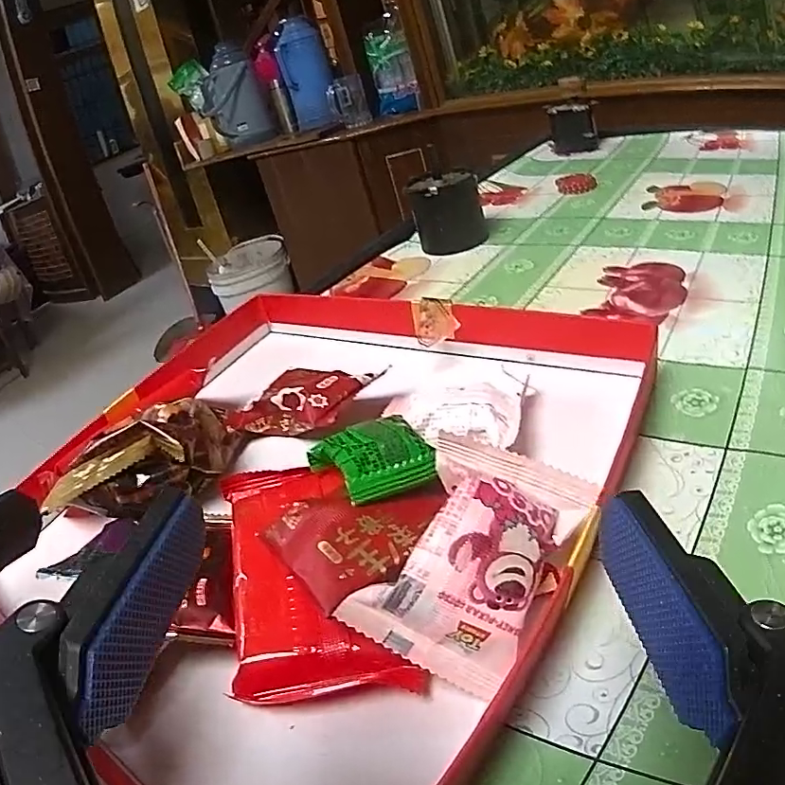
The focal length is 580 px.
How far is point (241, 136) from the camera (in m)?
1.801
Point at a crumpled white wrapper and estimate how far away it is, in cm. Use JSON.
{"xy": [478, 405], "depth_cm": 23.4}
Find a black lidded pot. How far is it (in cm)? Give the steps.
Pixel: (444, 213)
Endpoints: (414, 222), (481, 204)
Apparent size = sqrt((481 - 414)^2 + (222 - 204)^2) = 69 px
Physical size ≈ 5.6 cm
Depth = focal length * physical size / apparent size = 580 * 5.6 / 69 = 47.1 cm
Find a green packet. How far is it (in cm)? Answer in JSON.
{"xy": [378, 459], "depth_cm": 20.0}
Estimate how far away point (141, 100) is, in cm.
208.9
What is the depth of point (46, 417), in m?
2.227
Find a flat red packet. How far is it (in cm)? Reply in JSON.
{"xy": [288, 623], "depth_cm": 16.6}
